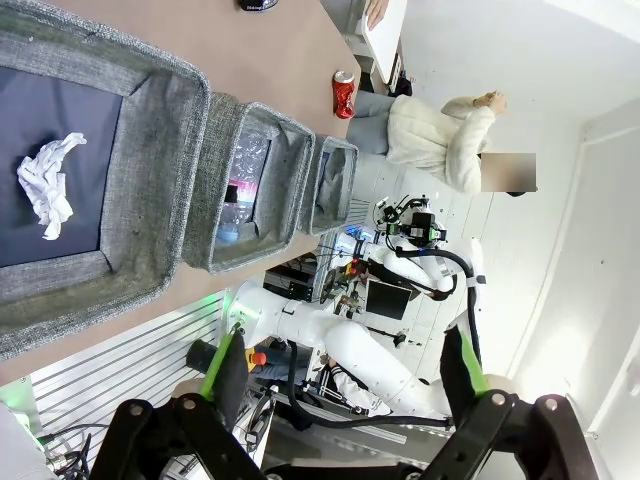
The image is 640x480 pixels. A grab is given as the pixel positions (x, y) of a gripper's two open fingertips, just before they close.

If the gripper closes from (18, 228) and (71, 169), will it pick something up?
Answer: Yes

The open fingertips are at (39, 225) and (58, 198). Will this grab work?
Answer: No

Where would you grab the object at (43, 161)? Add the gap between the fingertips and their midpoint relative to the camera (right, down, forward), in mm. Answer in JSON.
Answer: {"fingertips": [[15, 232], [73, 155]], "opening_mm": 83, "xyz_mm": [-228, -43, 232]}

